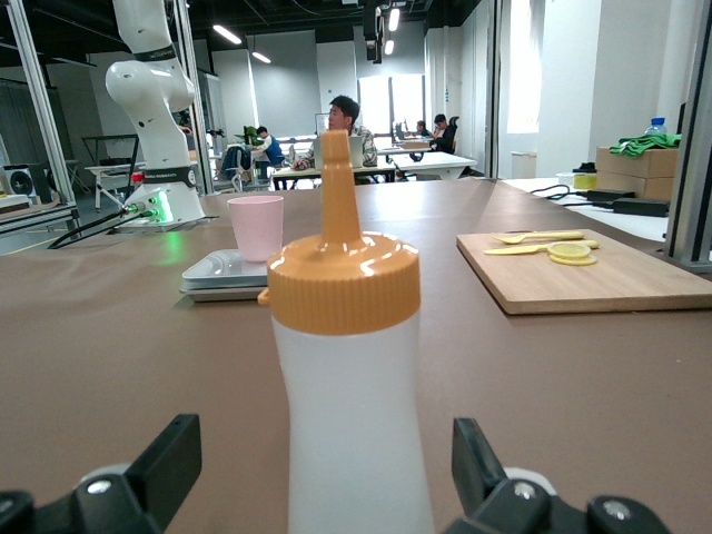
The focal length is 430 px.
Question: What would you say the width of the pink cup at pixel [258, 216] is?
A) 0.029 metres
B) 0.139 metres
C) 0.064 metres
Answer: C

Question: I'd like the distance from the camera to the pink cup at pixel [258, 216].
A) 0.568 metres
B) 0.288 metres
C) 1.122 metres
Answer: A

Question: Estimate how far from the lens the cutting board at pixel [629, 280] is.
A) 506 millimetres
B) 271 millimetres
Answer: A

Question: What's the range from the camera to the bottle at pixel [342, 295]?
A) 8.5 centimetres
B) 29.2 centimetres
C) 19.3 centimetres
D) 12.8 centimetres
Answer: D

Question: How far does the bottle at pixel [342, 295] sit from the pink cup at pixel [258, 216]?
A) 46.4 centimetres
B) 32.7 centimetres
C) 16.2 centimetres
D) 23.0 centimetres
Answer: A

